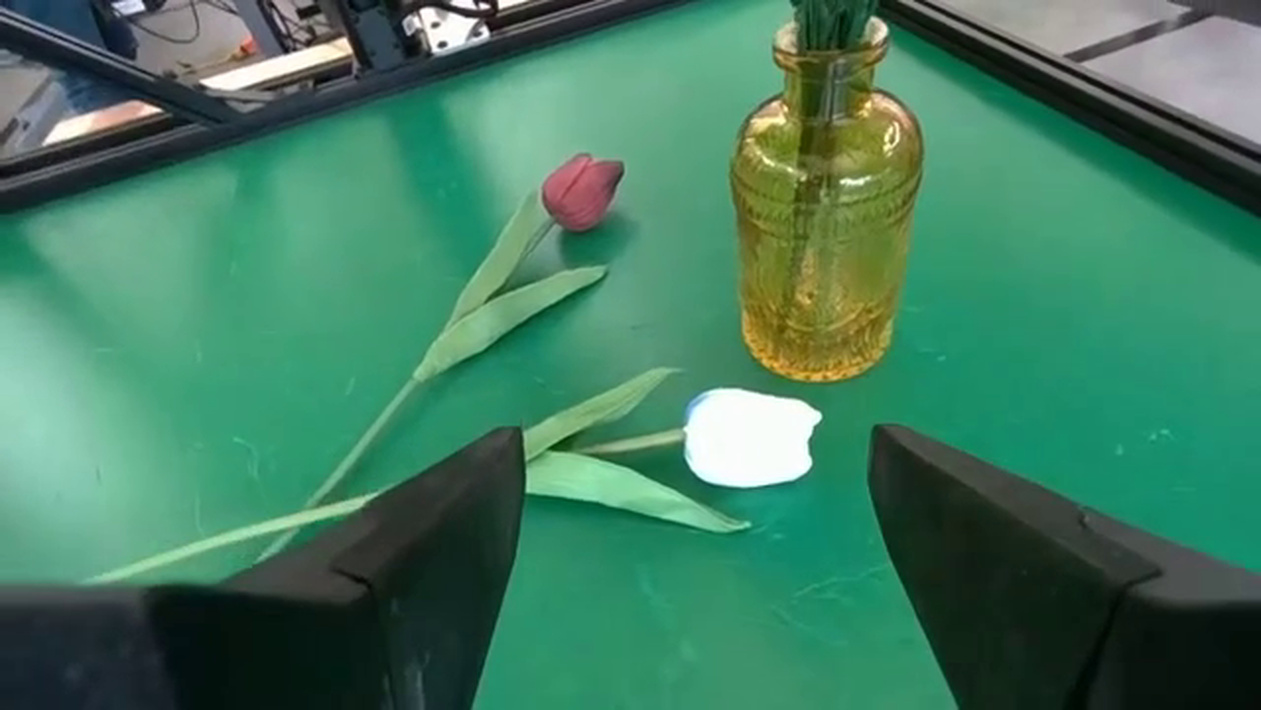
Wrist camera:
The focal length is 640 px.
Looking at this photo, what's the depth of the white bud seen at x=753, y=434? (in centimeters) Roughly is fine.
22 centimeters or so.
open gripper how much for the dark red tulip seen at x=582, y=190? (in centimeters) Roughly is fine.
Somewhere near 4 centimeters.
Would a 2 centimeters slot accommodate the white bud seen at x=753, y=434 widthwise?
nope
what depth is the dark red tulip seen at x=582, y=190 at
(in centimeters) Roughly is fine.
Maybe 33 centimeters.
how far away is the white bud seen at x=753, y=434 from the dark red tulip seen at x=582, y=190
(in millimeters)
My estimate is 172 millimeters.
